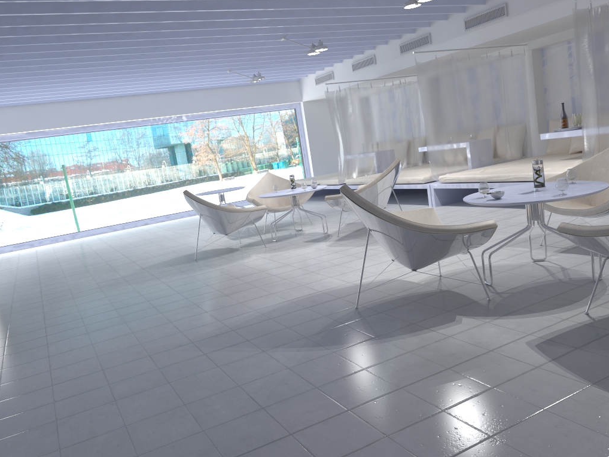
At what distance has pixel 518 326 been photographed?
8.45ft

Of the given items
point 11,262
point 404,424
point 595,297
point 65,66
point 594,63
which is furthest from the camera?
point 11,262

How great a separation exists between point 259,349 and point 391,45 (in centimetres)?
698

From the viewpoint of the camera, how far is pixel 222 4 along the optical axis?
205 inches

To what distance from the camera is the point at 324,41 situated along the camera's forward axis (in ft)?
25.3

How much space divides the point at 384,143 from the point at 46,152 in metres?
6.90

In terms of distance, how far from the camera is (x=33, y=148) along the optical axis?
10.8 metres

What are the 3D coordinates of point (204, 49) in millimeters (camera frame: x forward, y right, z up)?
(6925, -1301, 2332)

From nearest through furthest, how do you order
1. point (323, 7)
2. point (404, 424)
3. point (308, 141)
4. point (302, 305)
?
point (404, 424), point (302, 305), point (323, 7), point (308, 141)

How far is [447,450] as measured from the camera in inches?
66.1

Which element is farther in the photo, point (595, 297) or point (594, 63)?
point (594, 63)

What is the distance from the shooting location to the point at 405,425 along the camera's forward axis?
1.86 metres

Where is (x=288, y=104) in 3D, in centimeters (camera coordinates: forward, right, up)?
(1154, -35, 270)

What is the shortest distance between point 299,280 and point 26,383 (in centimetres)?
199

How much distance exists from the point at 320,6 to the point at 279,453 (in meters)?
5.02

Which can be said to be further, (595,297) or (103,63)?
(103,63)

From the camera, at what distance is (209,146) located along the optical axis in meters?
12.5

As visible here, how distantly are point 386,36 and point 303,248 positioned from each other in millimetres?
4405

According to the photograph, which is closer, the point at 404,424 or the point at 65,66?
the point at 404,424

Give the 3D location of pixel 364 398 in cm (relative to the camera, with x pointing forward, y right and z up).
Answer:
(210, 24, -67)

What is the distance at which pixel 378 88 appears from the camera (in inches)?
358

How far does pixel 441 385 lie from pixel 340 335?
2.61 feet

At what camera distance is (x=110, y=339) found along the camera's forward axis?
11.1ft
